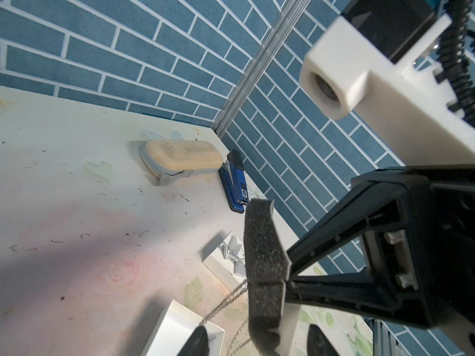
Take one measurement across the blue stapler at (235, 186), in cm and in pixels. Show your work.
True span ≈ 14.4 cm
Opposite edges: (227, 155), (242, 212)
Span in the image = √((242 - 227)² + (212 - 155)²) = 59 px
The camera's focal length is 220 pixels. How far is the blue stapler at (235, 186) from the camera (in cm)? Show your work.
Depth = focal length × true span / span in the image = 220 × 14.4 / 59 = 53.7 cm
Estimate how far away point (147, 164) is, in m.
0.363
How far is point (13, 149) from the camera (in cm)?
25.1
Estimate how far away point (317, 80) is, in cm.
10.2
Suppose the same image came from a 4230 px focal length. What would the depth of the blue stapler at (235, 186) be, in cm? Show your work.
Depth = focal length × true span / span in the image = 4230 × 14.4 / 59 = 1032.4 cm
